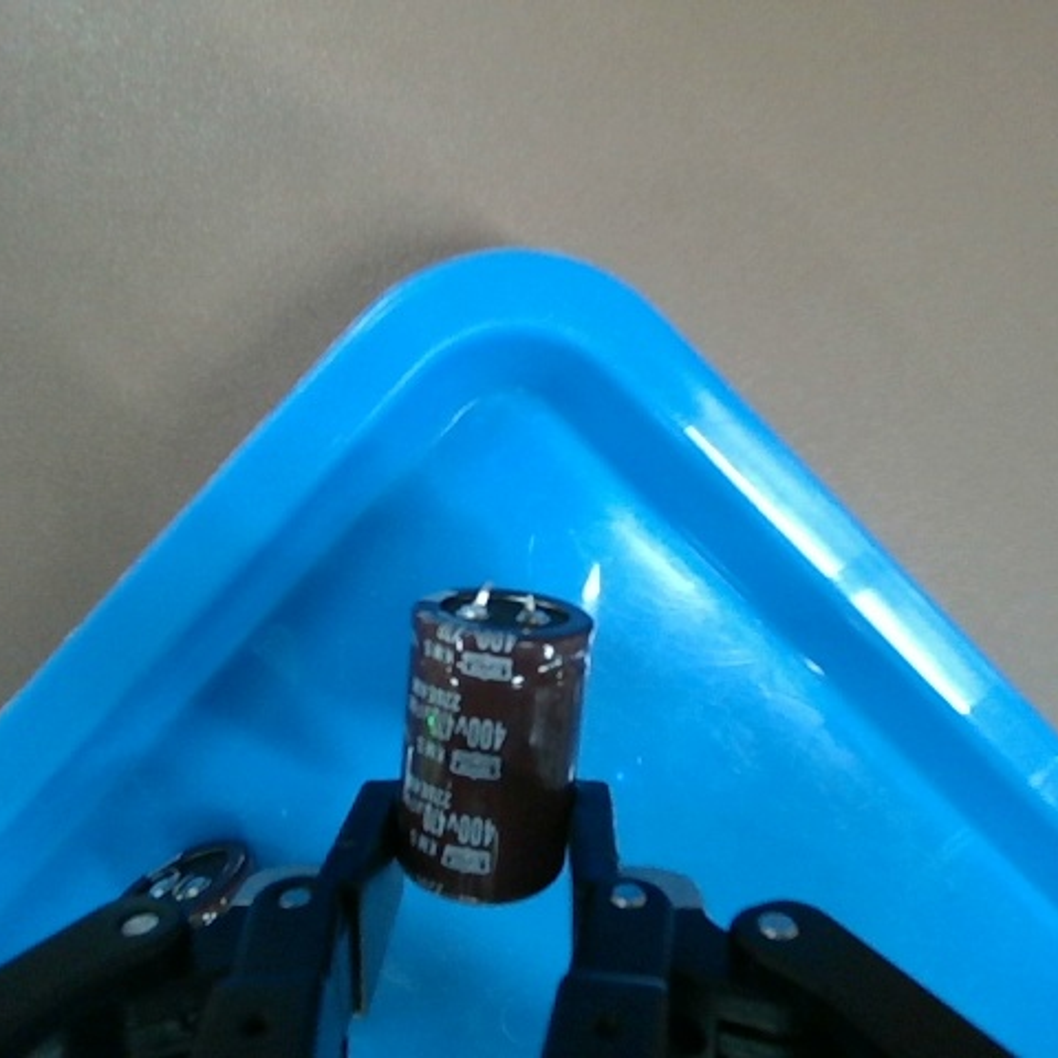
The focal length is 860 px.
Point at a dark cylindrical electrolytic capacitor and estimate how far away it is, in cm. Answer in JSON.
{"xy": [497, 655], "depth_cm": 12.8}
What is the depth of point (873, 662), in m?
0.170
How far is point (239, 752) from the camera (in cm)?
18.1
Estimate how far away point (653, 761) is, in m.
0.194
